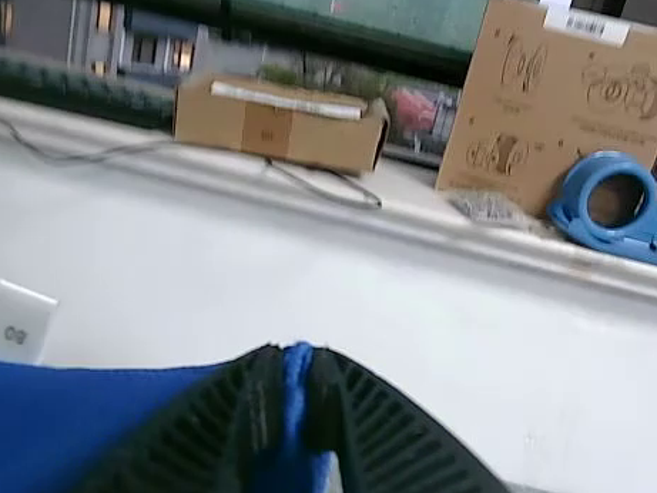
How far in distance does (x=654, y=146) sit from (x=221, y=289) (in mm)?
438

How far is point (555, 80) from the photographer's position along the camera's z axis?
1.944 ft

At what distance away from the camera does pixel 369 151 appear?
0.592 m

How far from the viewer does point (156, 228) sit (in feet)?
2.090

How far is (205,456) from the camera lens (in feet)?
0.324

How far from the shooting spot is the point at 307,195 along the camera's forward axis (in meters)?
0.596

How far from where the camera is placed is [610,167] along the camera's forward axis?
561mm

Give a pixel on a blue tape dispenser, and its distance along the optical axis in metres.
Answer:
(629, 208), 0.601 metres

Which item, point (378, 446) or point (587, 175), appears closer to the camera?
point (378, 446)

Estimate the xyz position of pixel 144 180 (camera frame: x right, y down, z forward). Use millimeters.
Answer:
(-175, -63, 623)

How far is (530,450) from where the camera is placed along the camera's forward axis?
665 millimetres

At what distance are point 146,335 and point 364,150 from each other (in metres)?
0.297

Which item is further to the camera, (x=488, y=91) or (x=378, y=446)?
(x=488, y=91)

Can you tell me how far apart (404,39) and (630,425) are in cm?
53.3

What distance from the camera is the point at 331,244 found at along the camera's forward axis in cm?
61.9

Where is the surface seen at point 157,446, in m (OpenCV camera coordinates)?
(-0.026, 0.030, 0.099)

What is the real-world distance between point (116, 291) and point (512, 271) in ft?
1.293
